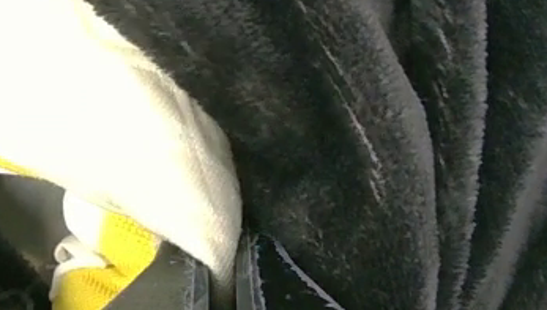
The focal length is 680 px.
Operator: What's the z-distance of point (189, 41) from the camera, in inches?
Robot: 4.4 inches.
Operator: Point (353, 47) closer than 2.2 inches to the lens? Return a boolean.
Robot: False
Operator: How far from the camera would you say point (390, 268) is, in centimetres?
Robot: 12.5 centimetres.
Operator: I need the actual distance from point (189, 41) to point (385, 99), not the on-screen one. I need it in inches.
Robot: 1.4 inches.
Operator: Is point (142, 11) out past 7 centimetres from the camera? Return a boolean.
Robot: True
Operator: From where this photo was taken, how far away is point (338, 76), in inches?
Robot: 4.6 inches.
